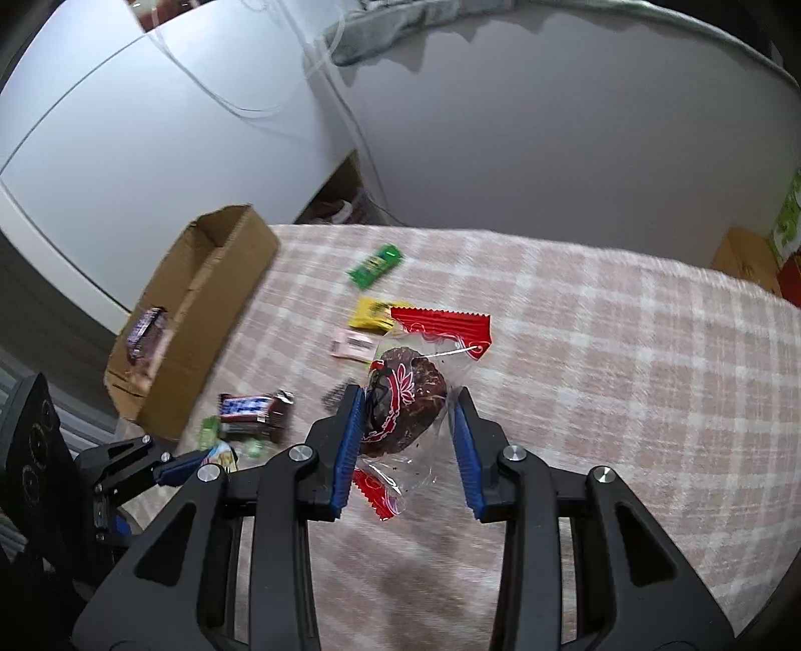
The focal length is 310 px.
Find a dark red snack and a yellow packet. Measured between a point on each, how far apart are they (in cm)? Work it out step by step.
Dark red snack: at (407, 392), depth ≈ 10.0 cm
Yellow packet: at (371, 315), depth ≈ 22.6 cm
Difference across the image ≈ 3.6 cm
Depth difference = 22.6 - 10.0 = 12.6 cm
Total distance = √(difference across the image² + depth difference²) = √(3.6² + 12.6²) = 13.1 cm
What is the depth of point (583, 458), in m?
0.138
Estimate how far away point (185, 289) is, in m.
0.356
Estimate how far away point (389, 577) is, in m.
0.132
